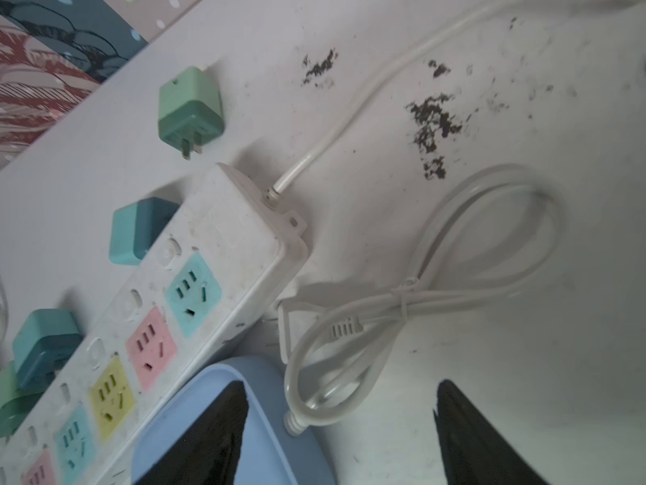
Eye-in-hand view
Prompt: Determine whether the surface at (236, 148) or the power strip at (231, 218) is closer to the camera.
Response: the power strip at (231, 218)

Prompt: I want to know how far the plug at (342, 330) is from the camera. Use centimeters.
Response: approx. 14.1 centimeters

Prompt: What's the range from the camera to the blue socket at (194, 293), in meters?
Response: approx. 0.161 meters

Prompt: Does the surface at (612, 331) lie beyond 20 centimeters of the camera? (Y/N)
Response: N

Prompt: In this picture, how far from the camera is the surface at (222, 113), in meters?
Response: approx. 0.221 meters

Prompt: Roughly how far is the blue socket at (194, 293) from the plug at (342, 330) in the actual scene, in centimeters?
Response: approx. 8.7 centimeters

